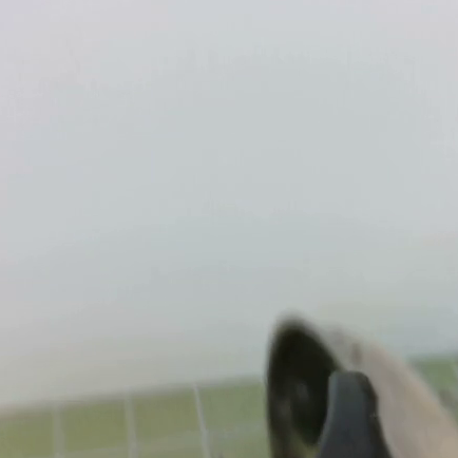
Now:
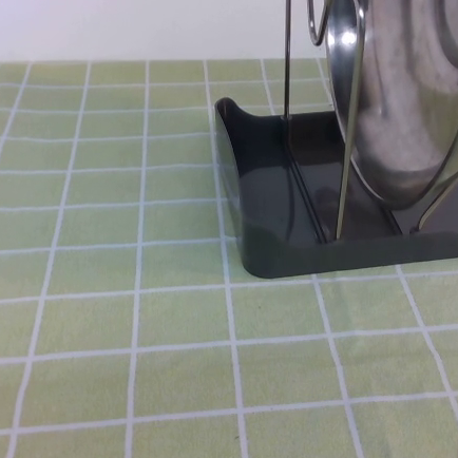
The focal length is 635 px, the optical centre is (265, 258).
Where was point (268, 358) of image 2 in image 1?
out of view
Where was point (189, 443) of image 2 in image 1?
out of view
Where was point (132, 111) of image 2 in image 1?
out of view
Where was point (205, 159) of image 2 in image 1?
out of view
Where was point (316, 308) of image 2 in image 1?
out of view
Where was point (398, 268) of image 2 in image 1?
out of view
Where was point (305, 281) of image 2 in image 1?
out of view
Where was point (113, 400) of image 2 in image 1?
out of view
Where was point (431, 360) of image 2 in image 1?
out of view
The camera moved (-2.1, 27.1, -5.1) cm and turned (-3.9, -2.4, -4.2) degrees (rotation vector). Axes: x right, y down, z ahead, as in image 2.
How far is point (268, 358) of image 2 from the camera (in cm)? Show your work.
Same point in image 1: out of view, so can't triangulate
Estimated depth ~ 31.9 cm
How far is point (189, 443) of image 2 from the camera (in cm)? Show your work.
Same point in image 1: out of view, so can't triangulate
Estimated depth ~ 28.1 cm
